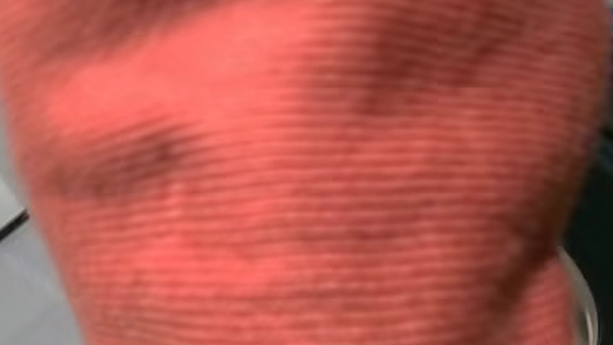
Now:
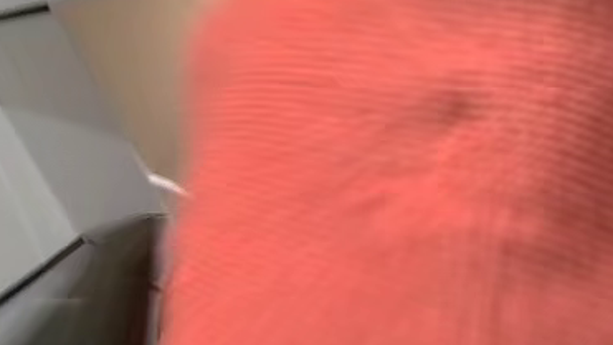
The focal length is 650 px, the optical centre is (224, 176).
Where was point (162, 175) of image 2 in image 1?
hidden
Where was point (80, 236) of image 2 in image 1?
[24, 210]
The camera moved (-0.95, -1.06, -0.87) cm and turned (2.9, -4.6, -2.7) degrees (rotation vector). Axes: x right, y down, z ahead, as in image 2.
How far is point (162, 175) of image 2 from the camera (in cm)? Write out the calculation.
Same point in image 1: hidden, so can't triangulate
Estimated depth ≈ 109.5 cm
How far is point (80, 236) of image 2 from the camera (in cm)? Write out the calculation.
Same point in image 1: (24, 210)
Lens distortion: small
With the camera's turn undone = (24, 210) rotated by (-2.9, 4.6, 2.7) degrees = (77, 234)
Disparity in x = 77 - 80 = -3 px, too small to triangulate
Estimated depth ≈ 198.4 cm
